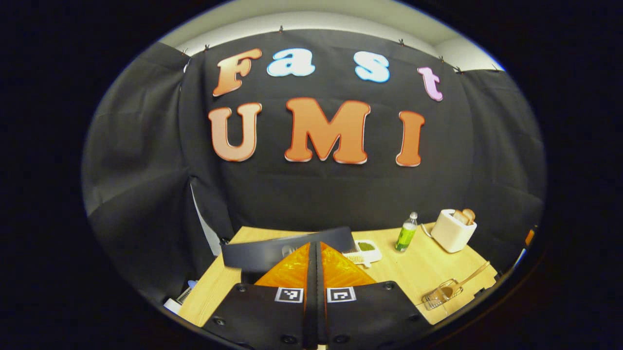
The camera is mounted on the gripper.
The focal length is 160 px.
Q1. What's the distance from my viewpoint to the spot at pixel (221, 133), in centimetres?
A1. 66.9

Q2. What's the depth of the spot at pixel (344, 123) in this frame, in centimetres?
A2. 62.1

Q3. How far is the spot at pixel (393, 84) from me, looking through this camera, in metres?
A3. 0.556

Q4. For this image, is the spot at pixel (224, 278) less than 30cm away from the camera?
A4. No

